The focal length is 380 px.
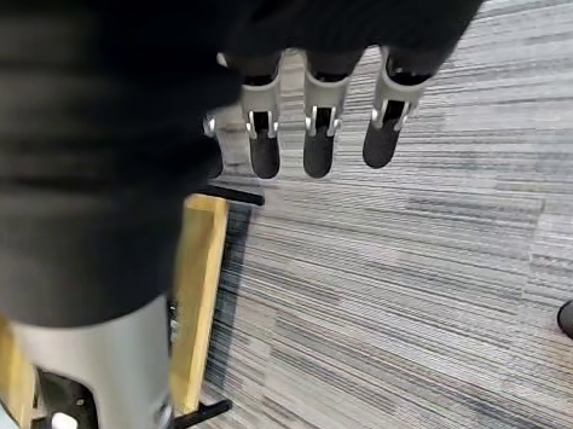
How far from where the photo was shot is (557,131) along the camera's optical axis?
57.2 cm

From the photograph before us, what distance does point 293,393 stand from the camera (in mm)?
775

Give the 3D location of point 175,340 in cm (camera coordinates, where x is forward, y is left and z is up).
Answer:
(86.8, 26.6, -30.4)

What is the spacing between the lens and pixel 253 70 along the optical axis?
0.381 feet

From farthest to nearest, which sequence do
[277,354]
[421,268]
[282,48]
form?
1. [277,354]
2. [421,268]
3. [282,48]

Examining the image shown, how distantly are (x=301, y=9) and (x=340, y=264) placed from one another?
701mm

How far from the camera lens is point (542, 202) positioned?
1.872 ft

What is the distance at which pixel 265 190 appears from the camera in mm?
888

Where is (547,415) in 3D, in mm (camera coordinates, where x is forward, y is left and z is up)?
(531, -355, -276)

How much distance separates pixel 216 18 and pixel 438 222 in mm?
648

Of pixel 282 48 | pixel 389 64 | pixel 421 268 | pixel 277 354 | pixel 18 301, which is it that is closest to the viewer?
pixel 18 301

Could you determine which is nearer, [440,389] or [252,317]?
[440,389]

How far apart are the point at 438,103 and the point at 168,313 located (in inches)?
27.09

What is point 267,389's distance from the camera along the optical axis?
817 millimetres

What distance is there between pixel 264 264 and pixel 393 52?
0.793m

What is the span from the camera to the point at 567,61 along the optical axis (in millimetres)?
574

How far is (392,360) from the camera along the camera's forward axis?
2.175ft

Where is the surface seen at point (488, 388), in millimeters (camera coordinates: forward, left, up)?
(574, -300, -260)

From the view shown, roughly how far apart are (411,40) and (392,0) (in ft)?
0.043

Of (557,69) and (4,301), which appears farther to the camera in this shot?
(557,69)

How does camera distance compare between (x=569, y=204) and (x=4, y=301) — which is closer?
(x=4, y=301)

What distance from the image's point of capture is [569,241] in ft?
1.792
